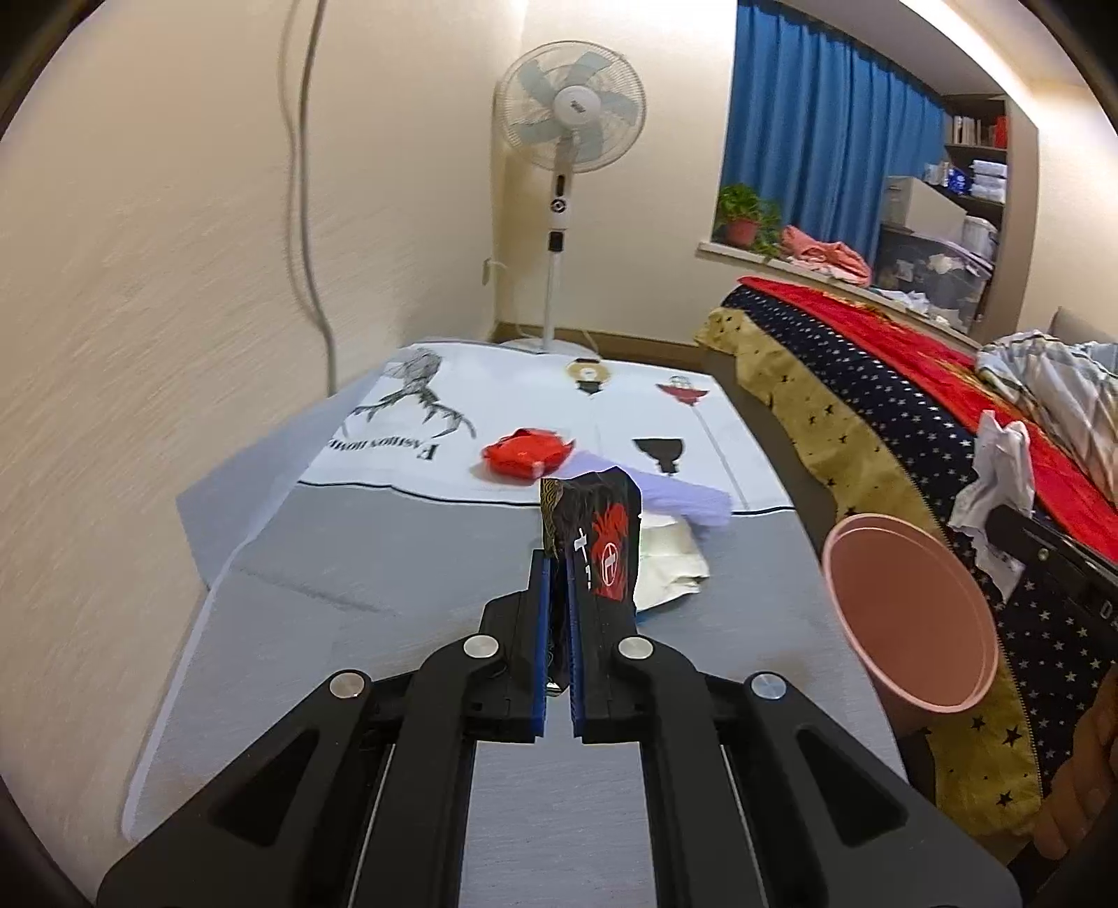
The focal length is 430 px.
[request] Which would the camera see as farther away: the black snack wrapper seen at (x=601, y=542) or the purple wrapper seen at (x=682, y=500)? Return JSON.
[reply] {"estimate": "purple wrapper"}
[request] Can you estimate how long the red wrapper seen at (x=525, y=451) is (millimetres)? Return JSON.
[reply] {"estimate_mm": 79}
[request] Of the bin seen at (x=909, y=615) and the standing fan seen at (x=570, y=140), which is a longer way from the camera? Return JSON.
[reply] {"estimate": "standing fan"}
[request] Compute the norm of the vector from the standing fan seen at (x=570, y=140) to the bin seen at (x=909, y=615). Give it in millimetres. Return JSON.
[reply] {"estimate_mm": 1346}
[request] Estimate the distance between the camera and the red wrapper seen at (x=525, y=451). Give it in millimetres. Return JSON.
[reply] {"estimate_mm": 382}
